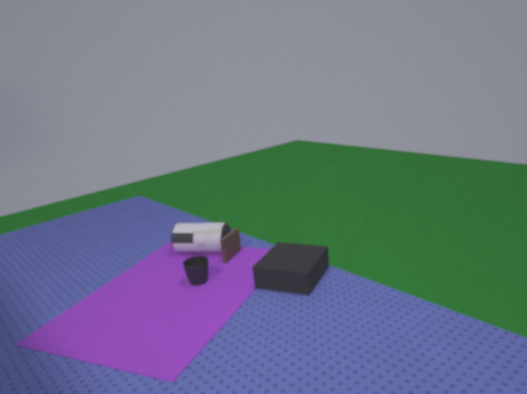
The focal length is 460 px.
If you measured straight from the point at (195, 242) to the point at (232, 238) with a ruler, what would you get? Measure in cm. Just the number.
8
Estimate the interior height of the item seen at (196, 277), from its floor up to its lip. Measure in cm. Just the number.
4
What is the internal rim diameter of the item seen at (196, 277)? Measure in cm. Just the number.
5
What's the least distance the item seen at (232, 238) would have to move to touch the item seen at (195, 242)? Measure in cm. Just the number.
1
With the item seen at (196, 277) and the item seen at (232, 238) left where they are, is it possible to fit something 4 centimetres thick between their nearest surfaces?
Yep
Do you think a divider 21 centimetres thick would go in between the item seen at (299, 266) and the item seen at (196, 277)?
Nope
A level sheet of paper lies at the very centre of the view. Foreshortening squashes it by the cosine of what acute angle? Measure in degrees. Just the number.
73
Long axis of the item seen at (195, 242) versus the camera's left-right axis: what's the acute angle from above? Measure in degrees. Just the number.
14
